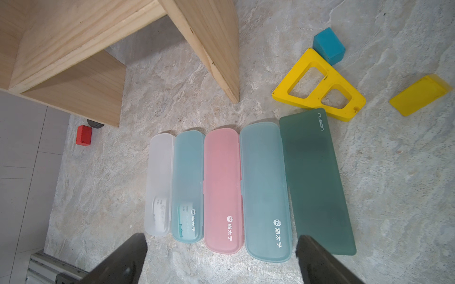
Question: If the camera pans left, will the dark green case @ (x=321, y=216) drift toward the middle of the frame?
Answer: no

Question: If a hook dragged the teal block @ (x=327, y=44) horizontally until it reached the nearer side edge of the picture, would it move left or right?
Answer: right

